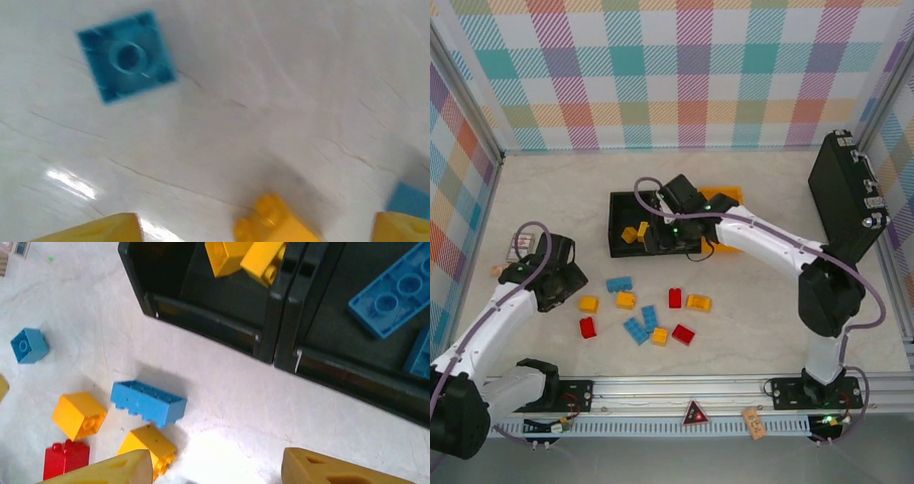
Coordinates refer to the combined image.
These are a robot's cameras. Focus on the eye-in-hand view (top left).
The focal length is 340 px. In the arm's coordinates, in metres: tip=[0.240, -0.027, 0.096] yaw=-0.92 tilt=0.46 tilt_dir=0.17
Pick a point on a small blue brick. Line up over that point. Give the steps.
Small blue brick: pixel (127, 56)
Where the gripper would land: (219, 166)
Gap right in the picture: about -0.041 m
Gap up in the picture: about 0.052 m
Picture right, in the arm's axes = (cos(yaw), sin(yaw)) = (cos(-0.92), sin(-0.92)) = (0.606, -0.796)
Picture up, in the arm's axes = (-sin(yaw), cos(yaw)) = (0.796, 0.606)
Move = gap right * picture right + gap up * picture up = -0.041 * (0.606, -0.796) + 0.052 * (0.796, 0.606) = (0.017, 0.064) m
Goal = tip + move = (0.240, -0.027) + (0.017, 0.064) = (0.257, 0.037) m
Distance to move = sqrt(0.017^2 + 0.064^2) = 0.066 m
Already lined up (within 0.02 m)? 0.066 >= 0.02, so no
